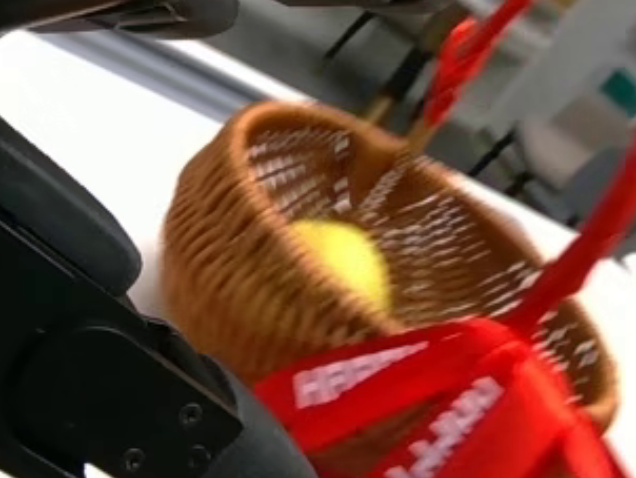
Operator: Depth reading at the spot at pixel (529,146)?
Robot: 3.054 meters
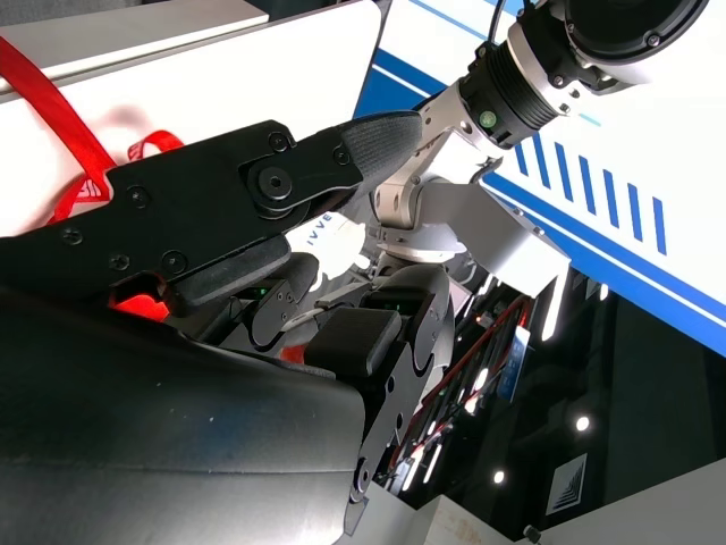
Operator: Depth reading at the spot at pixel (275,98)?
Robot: 0.421 meters
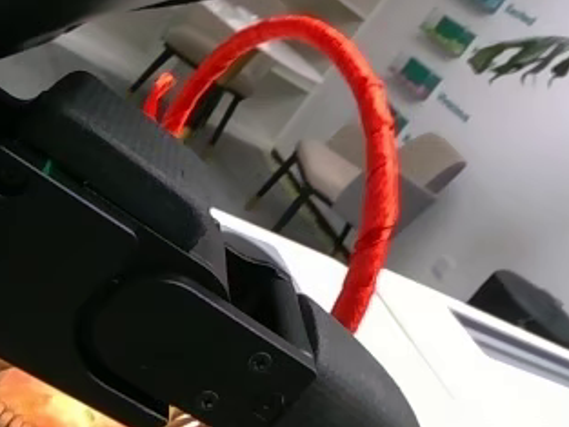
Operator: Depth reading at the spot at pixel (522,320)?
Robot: 2.392 meters
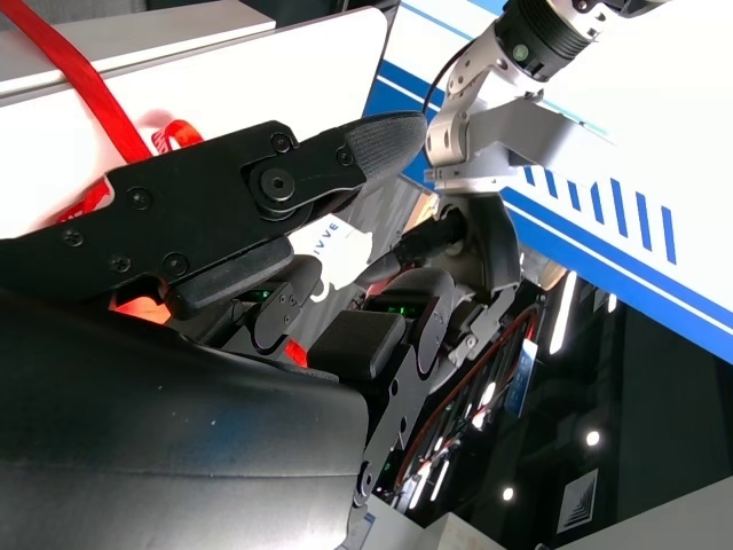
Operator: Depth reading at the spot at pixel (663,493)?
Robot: 2.153 meters
